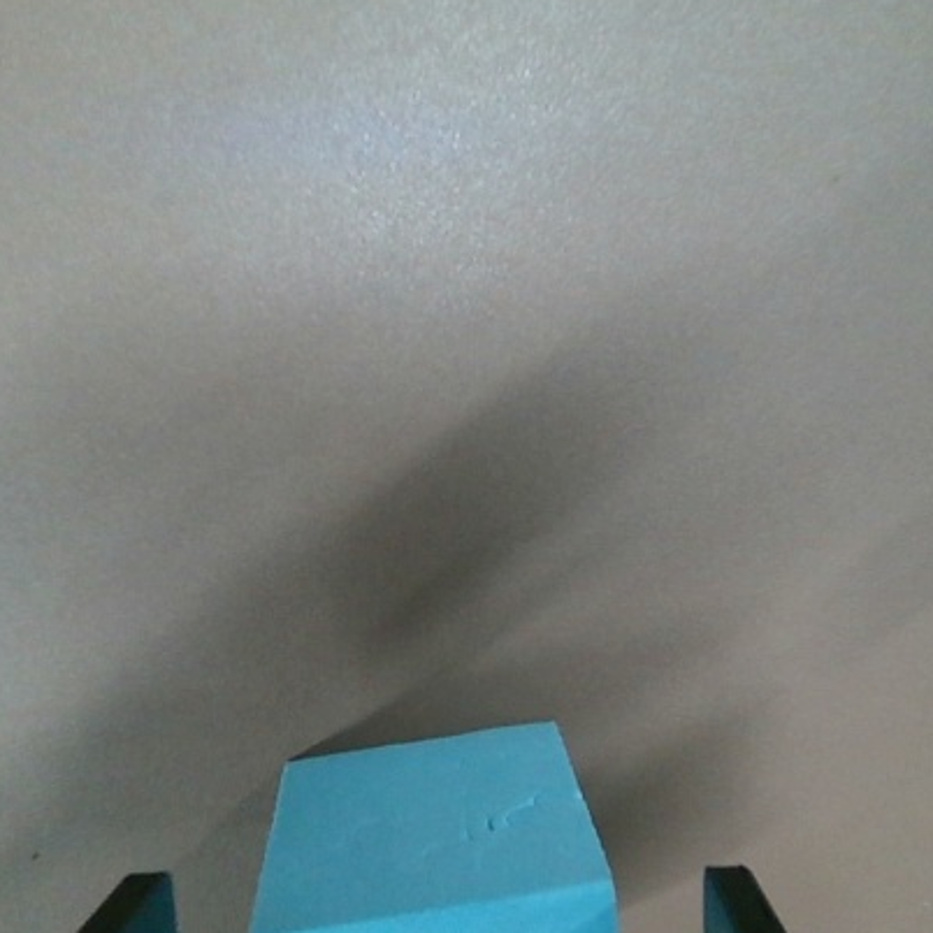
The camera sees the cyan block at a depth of 0.15m.
